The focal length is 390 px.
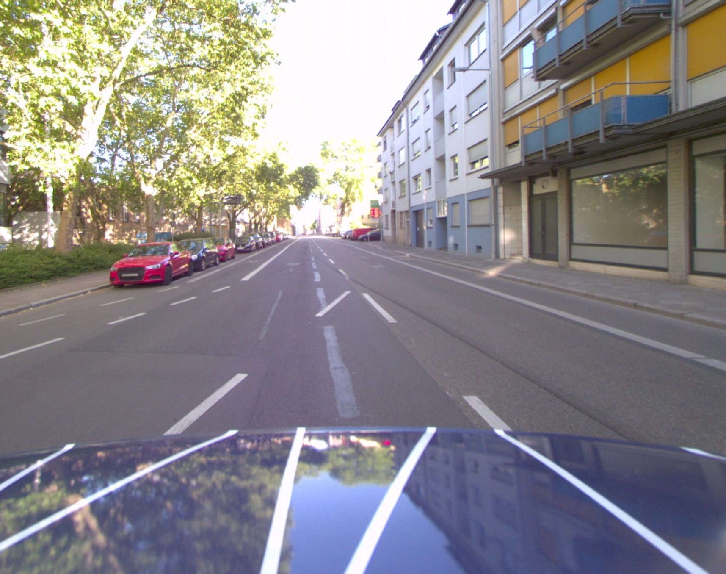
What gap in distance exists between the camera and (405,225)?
35.2m

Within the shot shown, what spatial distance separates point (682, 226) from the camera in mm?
10114

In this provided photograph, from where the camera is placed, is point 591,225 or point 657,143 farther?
point 591,225

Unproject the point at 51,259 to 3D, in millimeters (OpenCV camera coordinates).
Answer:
(-11284, -940, 12305)

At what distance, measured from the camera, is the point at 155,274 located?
36.3 ft

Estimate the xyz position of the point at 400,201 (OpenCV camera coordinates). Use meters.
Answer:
(3.22, -8.17, 36.48)

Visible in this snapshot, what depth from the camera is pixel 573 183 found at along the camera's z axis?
532 inches

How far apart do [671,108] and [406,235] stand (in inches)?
1013

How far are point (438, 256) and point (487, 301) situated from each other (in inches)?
509

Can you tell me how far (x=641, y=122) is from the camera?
9757mm

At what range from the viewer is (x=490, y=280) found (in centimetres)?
1369

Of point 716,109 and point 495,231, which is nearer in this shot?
point 716,109

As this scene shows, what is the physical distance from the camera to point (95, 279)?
527 inches

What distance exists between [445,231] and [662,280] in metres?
16.6

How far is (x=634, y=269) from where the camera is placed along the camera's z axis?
11.7 metres

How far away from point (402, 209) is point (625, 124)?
26153 mm

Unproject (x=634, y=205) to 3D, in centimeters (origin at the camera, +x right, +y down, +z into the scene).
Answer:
(878, -285, 1412)

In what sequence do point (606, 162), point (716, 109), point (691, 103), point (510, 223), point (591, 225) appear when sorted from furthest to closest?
1. point (510, 223)
2. point (591, 225)
3. point (606, 162)
4. point (691, 103)
5. point (716, 109)

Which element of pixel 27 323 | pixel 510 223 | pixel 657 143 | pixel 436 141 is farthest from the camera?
pixel 436 141

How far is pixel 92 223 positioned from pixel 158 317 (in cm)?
4084

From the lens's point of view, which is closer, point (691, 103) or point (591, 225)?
point (691, 103)

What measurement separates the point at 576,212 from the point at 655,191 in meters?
2.62

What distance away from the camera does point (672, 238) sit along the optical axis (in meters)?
10.4
